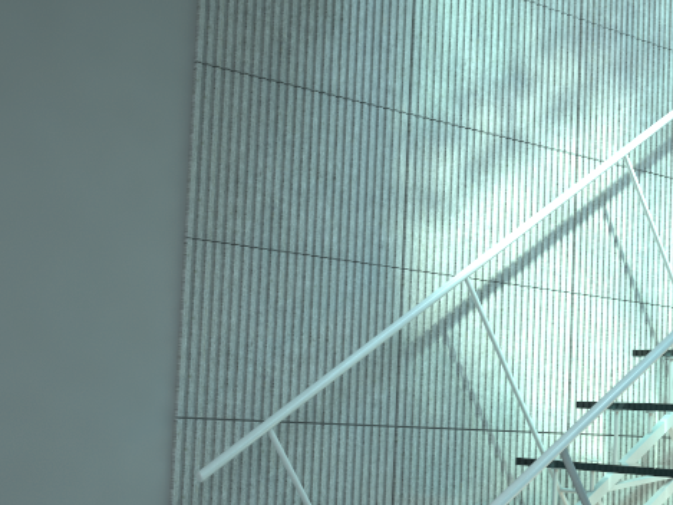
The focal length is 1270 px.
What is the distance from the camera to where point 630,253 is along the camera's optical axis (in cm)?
385

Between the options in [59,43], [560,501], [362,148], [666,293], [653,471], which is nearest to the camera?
[59,43]

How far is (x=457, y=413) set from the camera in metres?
3.35

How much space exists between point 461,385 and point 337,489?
0.49 m

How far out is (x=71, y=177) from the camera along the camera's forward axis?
2.71 meters

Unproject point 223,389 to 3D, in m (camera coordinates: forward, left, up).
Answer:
(2.90, 0.26, -0.31)

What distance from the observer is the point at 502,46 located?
3560 mm

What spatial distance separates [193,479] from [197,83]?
0.90m

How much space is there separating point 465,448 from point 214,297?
88 cm

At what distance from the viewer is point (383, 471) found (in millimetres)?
3182

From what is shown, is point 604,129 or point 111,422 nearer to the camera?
point 111,422

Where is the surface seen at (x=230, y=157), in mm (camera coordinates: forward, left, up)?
(2953, 246, 220)

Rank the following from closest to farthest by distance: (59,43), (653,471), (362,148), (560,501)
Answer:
1. (59,43)
2. (653,471)
3. (362,148)
4. (560,501)

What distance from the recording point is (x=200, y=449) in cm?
284

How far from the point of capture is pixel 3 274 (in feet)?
8.52

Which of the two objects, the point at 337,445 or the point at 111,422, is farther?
the point at 337,445

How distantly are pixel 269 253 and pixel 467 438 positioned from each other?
2.59 feet

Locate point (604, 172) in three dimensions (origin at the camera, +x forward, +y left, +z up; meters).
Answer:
(3.80, -0.80, 0.24)

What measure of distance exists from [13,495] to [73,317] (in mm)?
390

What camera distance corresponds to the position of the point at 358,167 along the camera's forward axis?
320 centimetres

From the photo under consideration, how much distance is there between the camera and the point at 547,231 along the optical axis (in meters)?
3.63

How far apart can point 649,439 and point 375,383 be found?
33.5 inches

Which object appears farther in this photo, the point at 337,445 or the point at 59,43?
the point at 337,445
